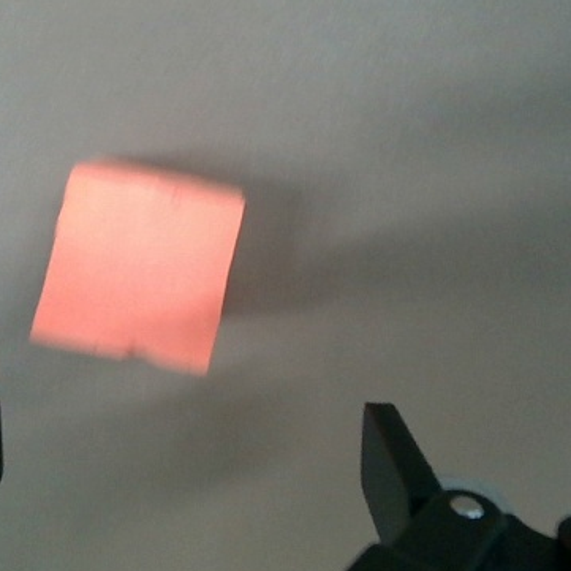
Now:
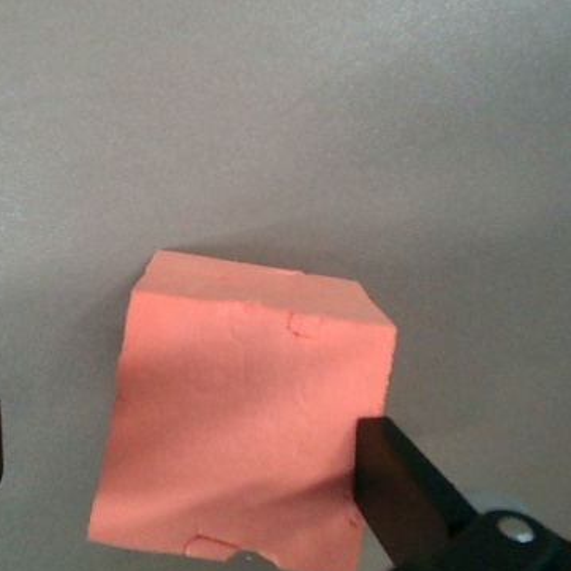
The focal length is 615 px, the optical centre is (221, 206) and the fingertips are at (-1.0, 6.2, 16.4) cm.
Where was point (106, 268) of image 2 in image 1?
[53, 169]
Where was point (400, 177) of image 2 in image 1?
[275, 115]
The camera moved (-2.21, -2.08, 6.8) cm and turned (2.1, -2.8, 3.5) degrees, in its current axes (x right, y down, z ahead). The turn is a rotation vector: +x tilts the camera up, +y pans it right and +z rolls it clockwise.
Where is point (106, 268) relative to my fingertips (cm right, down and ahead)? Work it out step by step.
In image 1: (53, 169)
Lens distortion: small
Without the rotation = (53, 169) rotated by (-2.1, 2.8, -3.5) degrees = (84, 201)
Parallax in y = 201 - 268 = -67 px
Pixels from centre = 201 - 206 = -5 px
Depth = (focal length * move down - pixels from centre * move ahead) / parallax = (615 * (-2.08) - (-5) * 6.8) / (-67) = (-1279.2 - (-34)) / (-67) = -1245.2 / (-67) = 18.6 cm
Right of the camera = (x - centre x) * depth / focal length = (106 - 221) * 18.6 / 615 = -3.5 cm
Down from the camera = (y - centre y) * depth / focal length = (268 - 206) * 18.6 / 615 = 1.9 cm
Offset = (right, down, depth) - fingertips = (-3.5, 1.9, 18.6) - (-1.0, 6.2, 16.4) = (-2.5, -4.3, 2.2) cm
If I closed now, would that point be between the fingertips? no
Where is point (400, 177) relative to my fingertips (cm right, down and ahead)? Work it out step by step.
In image 1: (275, 115)
Lens distortion: small
Without the rotation = (275, 115) rotated by (-2.1, 2.8, -3.5) degrees = (300, 133)
Parallax in x = 300 - 400 = -100 px
Pixels from centre = 300 - 221 = 79 px
Depth = (focal length * move right - pixels from centre * move ahead) / parallax = (615 * (-2.21) - 79 * 6.8) / (-100) = (-1359.15 - 537.2) / (-100) = -1896.35 / (-100) = 19.0 cm
Right of the camera = (x - centre x) * depth / focal length = (400 - 221) * 19.0 / 615 = 5.5 cm
Down from the camera = (y - centre y) * depth / focal length = (177 - 206) * 19.0 / 615 = -0.9 cm
Offset = (right, down, depth) - fingertips = (5.5, -0.9, 19.0) - (-1.0, 6.2, 16.4) = (6.5, -7.1, 2.6) cm
If I closed now, would that point be between the fingertips? no
